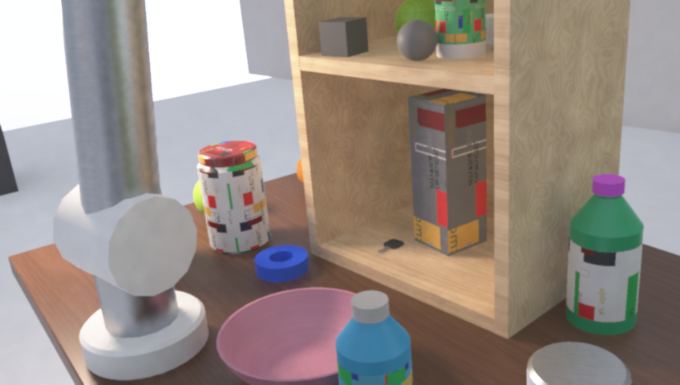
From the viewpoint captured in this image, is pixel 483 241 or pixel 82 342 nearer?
pixel 82 342

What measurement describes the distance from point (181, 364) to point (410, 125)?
389 mm

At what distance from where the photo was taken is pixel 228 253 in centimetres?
93.3

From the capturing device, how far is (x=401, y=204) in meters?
0.996

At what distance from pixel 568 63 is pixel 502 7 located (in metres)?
0.118

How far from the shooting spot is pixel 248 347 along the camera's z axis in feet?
2.238

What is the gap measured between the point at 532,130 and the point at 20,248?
2.530m

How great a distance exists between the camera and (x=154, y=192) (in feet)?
2.177

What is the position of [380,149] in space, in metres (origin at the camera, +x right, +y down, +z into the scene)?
(0.057, -0.060, 0.941)

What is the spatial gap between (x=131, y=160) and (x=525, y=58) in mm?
377

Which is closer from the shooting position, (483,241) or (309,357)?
(309,357)

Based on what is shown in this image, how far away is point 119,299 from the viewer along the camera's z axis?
67.0 centimetres

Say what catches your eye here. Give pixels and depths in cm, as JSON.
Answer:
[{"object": "box", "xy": [448, 168], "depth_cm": 80.0}, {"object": "bowl", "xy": [286, 337], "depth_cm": 71.0}, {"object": "jar", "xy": [233, 196], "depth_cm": 90.0}, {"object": "block", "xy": [343, 37], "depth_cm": 76.9}]

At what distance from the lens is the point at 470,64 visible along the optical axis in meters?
0.671

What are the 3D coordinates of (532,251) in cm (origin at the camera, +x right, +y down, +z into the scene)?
(19.7, 6.0, 68.5)

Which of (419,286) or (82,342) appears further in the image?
(419,286)

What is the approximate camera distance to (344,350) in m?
0.534

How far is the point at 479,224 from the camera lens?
33.65 inches
